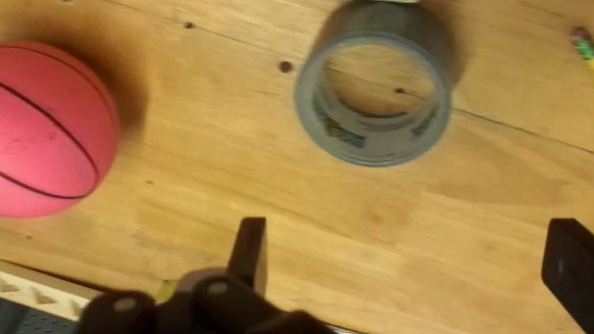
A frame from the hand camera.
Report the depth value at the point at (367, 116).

About 14 inches.

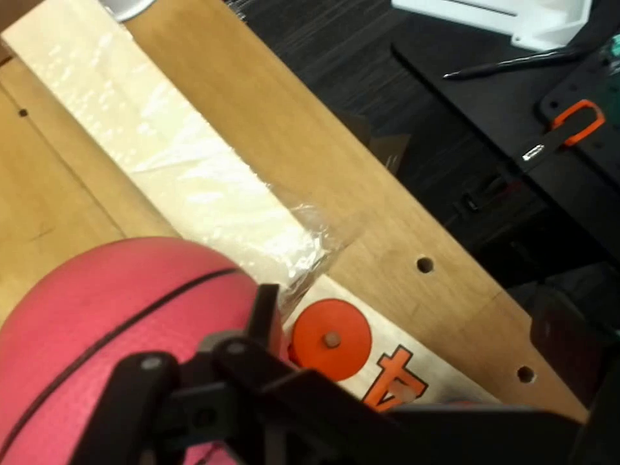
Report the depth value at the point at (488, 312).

About 10 inches.

